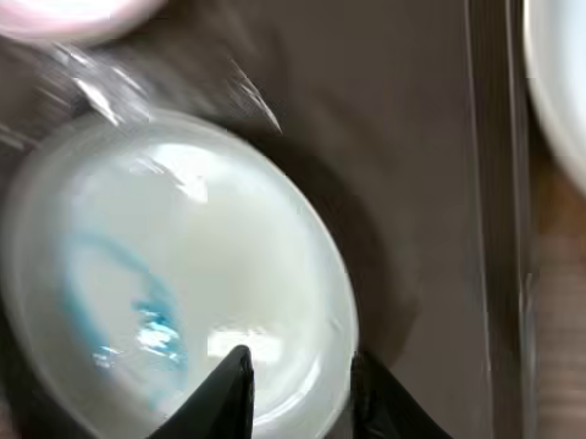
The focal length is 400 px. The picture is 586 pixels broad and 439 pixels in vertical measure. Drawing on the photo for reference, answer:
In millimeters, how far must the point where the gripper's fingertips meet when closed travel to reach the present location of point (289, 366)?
93

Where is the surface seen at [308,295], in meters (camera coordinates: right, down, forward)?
(0.007, 0.033, 0.170)

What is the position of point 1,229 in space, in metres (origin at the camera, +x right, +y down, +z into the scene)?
(-0.153, 0.005, 0.210)

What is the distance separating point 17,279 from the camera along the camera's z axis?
0.704 ft

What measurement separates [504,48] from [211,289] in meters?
0.149

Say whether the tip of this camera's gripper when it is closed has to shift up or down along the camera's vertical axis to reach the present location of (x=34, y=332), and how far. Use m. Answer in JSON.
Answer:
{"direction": "down", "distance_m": 0.028}

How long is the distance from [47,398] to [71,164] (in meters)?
0.149

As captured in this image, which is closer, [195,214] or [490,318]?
[490,318]

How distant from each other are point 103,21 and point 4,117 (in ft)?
0.246

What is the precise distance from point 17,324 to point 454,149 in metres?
0.244

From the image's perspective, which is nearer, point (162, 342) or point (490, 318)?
point (490, 318)

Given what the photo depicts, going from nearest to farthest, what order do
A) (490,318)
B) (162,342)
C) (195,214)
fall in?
(490,318)
(195,214)
(162,342)

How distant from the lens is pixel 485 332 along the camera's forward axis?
0.155m

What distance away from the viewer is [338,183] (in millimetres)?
155

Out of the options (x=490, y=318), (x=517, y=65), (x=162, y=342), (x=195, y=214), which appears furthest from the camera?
(x=162, y=342)

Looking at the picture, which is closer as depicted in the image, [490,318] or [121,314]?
[490,318]

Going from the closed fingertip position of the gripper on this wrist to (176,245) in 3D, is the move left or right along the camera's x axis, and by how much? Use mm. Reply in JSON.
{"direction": "left", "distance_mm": 55}

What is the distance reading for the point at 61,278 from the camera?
20.5 cm

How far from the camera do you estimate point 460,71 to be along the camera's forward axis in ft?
0.435

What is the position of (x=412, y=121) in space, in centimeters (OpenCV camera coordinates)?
(4.3, -3.5, 14.1)

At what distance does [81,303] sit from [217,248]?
3.45 inches

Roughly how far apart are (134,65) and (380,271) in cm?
13.2

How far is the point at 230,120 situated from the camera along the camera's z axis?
16.0 centimetres

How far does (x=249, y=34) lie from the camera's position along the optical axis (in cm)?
14.9

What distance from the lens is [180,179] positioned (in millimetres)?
172

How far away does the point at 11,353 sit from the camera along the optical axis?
0.772 ft

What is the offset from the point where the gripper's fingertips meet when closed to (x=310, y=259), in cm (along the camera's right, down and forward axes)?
(0.6, -1.8, 7.1)
